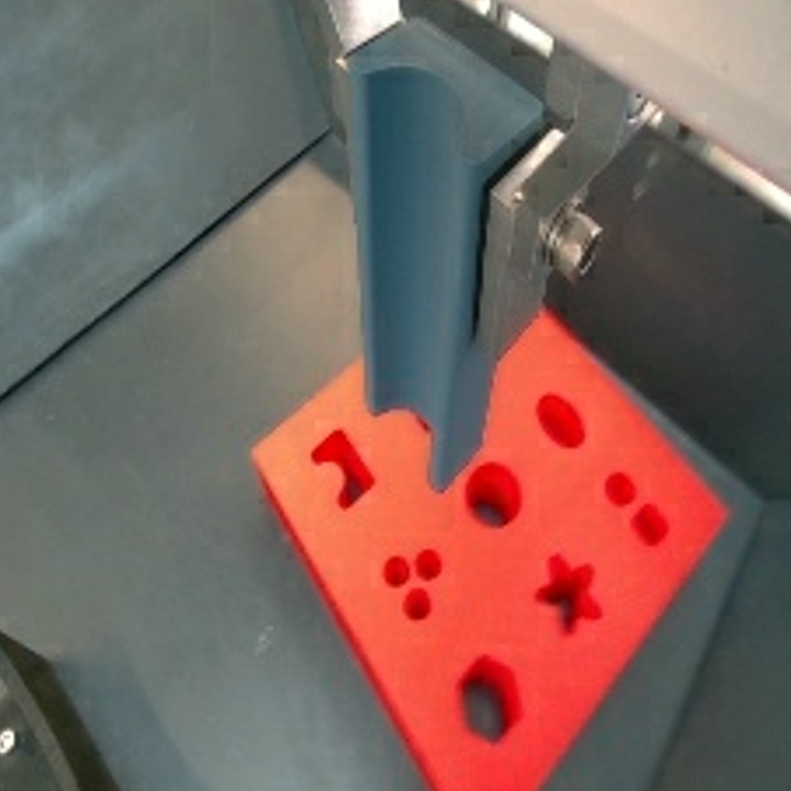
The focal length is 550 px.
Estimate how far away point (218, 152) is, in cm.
52.8
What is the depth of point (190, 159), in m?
0.513
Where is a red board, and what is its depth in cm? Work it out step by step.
Pixel: (491, 614)
Opposite edges: (358, 653), (643, 415)
Span in the image = √((643 − 358)² + (653 − 415)²) = 371 px
Real span ≈ 23.3 cm
Depth = focal length × real span ÷ span in the image = 550 × 23.3 ÷ 371 = 34.5 cm
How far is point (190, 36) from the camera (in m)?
0.513
